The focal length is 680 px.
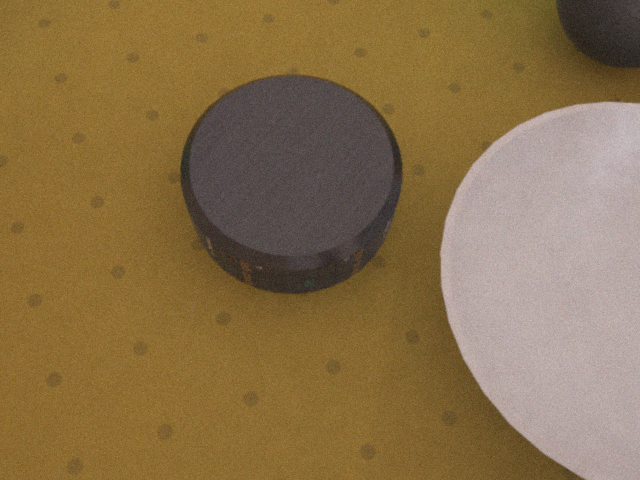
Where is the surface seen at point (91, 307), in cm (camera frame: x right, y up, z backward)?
(-9.0, -2.7, -26.6)

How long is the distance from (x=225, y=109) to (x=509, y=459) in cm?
17.0

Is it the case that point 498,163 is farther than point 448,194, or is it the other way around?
point 448,194

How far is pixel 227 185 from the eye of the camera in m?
0.250

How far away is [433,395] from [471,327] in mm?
32

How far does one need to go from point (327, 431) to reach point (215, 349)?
0.053 meters

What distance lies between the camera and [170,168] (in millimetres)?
291

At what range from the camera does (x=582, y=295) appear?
270 mm

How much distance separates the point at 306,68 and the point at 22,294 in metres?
0.157

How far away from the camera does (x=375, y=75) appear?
313 millimetres

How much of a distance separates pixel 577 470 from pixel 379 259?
0.357 ft

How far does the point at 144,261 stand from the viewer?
10.80 inches

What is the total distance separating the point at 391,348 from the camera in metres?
0.263

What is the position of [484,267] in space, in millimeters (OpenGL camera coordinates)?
(64, -11, -264)

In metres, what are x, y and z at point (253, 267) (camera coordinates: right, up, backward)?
(-0.024, -0.010, -0.245)

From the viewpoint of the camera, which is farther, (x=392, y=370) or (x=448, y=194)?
(x=448, y=194)

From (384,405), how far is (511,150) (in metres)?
0.109

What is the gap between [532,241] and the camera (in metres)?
0.278

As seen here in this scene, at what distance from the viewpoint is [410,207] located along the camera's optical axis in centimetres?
28.7

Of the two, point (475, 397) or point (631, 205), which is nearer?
point (475, 397)

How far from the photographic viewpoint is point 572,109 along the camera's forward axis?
260 mm
